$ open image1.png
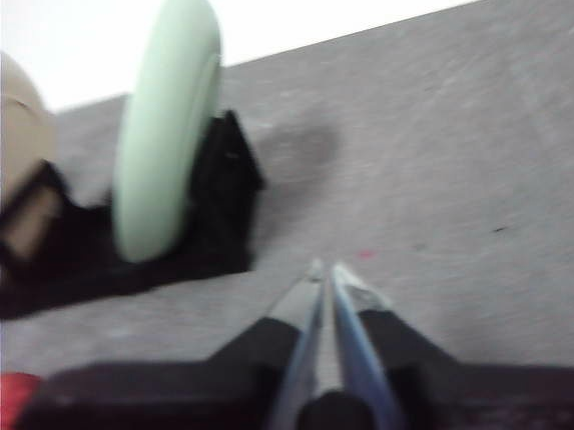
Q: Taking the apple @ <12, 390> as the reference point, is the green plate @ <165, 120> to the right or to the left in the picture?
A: Right
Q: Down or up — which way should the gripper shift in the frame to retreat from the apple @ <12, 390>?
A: Up
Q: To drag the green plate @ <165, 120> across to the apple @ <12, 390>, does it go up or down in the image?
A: Down
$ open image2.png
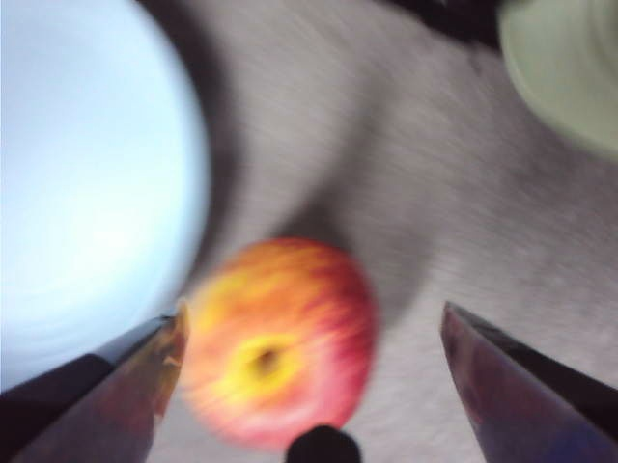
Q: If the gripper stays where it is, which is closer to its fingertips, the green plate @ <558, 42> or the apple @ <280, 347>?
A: The apple
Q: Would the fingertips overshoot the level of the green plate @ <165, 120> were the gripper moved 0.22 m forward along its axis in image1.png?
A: Yes
